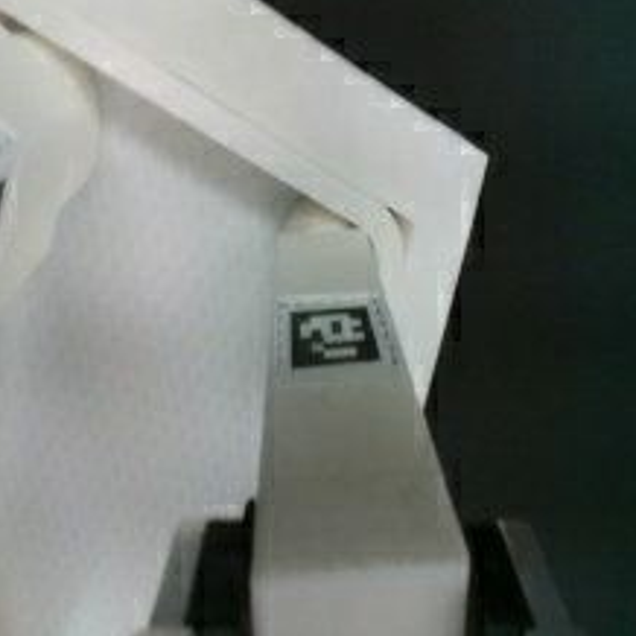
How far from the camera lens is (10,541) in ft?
0.68

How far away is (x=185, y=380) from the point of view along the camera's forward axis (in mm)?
198

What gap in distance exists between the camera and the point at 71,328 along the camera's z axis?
0.619 ft

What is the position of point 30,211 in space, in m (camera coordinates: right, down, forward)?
(-0.079, -0.017, 0.129)

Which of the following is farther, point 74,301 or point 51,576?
point 51,576

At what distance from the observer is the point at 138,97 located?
0.17 meters

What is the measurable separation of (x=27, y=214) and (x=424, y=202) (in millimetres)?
124

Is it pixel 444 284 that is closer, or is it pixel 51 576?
pixel 444 284

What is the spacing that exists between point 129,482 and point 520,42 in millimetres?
194

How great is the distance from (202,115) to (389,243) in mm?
69

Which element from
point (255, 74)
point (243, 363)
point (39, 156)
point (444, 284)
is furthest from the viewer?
point (243, 363)

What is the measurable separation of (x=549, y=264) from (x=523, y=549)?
14.5cm

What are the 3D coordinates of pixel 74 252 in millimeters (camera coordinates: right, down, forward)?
(-95, -14, 182)

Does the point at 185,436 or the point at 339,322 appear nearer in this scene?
the point at 339,322

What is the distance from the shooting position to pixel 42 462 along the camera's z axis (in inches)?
7.86

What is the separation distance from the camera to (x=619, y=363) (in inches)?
8.59

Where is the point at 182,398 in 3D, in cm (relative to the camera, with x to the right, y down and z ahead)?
(-5.8, 1.9, 19.9)

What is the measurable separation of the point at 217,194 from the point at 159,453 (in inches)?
2.80

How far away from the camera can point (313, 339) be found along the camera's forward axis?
10.3 centimetres

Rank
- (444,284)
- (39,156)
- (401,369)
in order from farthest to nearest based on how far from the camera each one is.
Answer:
(444,284) > (39,156) > (401,369)

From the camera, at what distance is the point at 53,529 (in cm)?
20.6

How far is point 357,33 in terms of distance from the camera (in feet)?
0.58

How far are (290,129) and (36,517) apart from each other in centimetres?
15.0
